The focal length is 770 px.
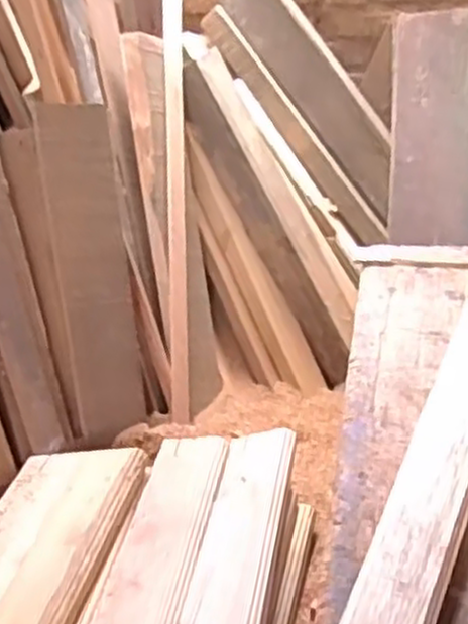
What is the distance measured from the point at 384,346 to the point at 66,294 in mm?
508

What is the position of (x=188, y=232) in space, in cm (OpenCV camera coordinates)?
(-8.3, -14.2, 144.7)

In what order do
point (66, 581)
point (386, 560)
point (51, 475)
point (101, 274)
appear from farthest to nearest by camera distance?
1. point (101, 274)
2. point (51, 475)
3. point (66, 581)
4. point (386, 560)

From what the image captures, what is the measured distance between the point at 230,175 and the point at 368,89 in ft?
1.495

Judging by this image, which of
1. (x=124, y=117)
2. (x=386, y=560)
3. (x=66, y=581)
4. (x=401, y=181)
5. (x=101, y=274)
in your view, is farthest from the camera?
(x=401, y=181)

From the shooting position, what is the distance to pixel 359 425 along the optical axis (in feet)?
3.240

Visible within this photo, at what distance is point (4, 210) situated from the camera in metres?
1.158

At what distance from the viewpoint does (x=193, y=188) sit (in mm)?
1493

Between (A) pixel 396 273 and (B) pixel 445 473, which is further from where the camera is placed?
(A) pixel 396 273

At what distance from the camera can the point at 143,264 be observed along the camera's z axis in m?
1.442

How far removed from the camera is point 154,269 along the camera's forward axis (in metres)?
1.425

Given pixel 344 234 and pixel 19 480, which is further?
pixel 344 234

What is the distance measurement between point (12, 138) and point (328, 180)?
31.46 inches

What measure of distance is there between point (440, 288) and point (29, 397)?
64.6cm

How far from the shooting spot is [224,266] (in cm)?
155.5

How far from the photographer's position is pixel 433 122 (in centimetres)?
165.5

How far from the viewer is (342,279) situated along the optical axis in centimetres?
168.7

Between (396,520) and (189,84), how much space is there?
93.4 centimetres

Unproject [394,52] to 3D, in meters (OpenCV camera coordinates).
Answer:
(0.328, -0.519, 1.643)

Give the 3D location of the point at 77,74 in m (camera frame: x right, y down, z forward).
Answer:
(-0.241, -0.361, 1.261)

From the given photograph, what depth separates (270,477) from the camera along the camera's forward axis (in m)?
1.103

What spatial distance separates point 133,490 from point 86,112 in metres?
0.569

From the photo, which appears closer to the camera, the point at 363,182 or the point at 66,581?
the point at 66,581
